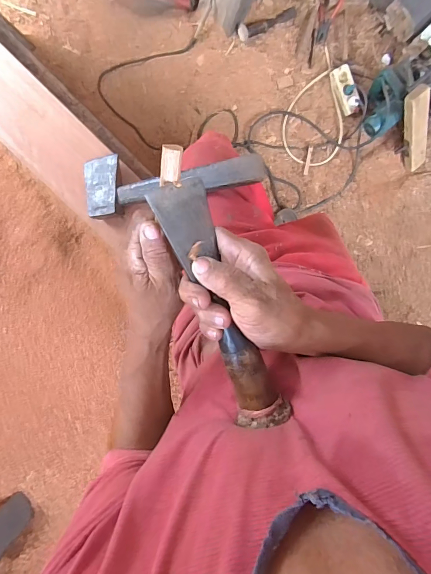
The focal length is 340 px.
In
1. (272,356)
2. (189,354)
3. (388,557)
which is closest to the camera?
(388,557)

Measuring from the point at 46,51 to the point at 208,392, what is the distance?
4.473 ft

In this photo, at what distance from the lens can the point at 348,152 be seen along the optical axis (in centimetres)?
125.5

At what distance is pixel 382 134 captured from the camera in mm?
1203

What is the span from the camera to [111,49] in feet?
3.917

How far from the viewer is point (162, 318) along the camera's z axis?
0.331 meters

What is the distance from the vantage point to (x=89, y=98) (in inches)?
47.92

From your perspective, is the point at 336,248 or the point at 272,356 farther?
the point at 336,248

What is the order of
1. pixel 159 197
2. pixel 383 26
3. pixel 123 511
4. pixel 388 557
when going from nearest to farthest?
1. pixel 388 557
2. pixel 123 511
3. pixel 159 197
4. pixel 383 26

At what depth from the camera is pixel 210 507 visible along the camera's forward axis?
23.2 centimetres

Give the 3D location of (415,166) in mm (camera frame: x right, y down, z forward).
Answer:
(732, -443, 1262)

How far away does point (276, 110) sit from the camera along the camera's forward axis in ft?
4.091

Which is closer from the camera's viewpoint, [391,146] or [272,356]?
[272,356]

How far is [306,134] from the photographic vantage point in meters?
1.247

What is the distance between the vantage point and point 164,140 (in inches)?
49.00

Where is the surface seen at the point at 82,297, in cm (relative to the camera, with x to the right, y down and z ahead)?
(-29.8, 2.4, 76.9)

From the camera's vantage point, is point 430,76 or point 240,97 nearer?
point 430,76

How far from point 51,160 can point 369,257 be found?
1.149 meters

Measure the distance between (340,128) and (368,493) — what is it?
1297mm

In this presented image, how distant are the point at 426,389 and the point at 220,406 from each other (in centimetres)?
19.9

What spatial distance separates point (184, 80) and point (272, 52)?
321mm

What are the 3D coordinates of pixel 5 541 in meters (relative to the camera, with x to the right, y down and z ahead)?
(-0.426, 0.518, 0.700)

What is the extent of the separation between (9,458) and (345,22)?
1604mm
